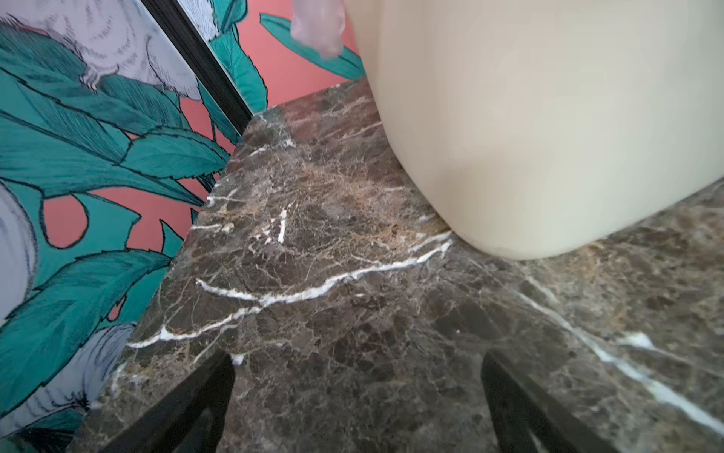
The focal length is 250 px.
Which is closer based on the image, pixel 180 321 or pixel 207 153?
pixel 180 321

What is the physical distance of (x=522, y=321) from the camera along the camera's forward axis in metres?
0.134

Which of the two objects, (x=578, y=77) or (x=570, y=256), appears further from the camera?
(x=570, y=256)

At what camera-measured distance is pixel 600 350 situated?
0.117 metres

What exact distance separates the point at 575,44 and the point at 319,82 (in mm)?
414

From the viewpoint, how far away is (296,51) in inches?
15.71

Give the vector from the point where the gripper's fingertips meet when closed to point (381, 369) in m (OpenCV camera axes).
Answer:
(0.016, 0.029, 0.050)

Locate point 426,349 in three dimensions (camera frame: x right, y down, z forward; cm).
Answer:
(4.0, 6.8, 14.2)

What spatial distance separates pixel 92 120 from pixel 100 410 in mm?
265

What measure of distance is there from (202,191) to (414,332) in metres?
0.380

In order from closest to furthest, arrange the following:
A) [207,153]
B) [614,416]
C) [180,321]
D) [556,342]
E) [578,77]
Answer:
[578,77], [614,416], [556,342], [180,321], [207,153]

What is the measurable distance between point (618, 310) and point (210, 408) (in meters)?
0.180

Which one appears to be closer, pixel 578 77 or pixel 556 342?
pixel 578 77

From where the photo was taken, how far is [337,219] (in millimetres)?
225

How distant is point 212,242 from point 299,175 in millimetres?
113

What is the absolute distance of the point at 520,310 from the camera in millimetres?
137

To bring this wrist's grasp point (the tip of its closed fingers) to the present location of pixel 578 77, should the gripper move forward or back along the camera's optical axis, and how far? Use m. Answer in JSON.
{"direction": "back", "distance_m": 0.017}

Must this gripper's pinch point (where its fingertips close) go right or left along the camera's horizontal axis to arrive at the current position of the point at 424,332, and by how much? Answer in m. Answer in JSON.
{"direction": "right", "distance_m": 0.041}

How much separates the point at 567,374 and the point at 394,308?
3.42 inches

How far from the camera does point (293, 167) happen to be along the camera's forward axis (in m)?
0.299

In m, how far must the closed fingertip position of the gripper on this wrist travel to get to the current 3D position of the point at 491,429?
0.075

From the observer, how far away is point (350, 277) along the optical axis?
18.6cm

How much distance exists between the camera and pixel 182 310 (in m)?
0.224

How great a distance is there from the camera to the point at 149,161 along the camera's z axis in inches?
12.77

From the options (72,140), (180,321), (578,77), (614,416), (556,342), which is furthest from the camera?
(72,140)

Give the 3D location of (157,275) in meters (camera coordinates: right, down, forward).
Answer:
(-0.245, 0.066, 0.317)

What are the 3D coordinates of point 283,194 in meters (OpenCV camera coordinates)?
(-0.077, -0.025, 0.275)
